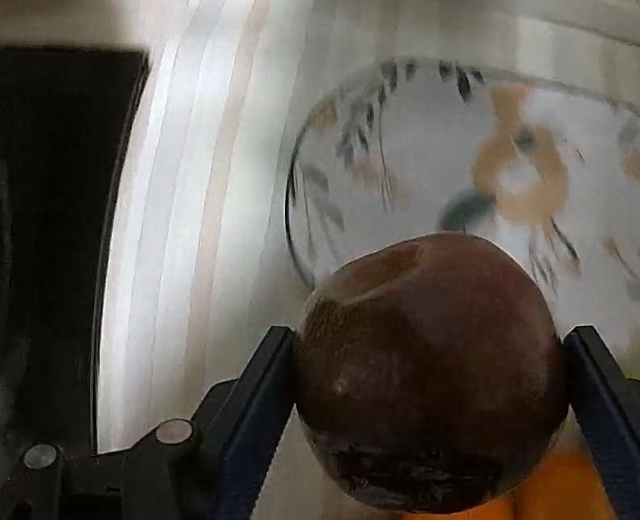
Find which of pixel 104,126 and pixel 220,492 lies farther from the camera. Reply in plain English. Of pixel 104,126 and pixel 220,492, the camera is farther from pixel 104,126.
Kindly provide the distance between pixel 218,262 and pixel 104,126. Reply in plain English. Taking depth into account, pixel 218,262 and pixel 104,126 are 11.5 cm apart.
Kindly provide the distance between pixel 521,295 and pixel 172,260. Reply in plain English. Going straight from pixel 521,295 to pixel 172,260 covers 22.7 cm.
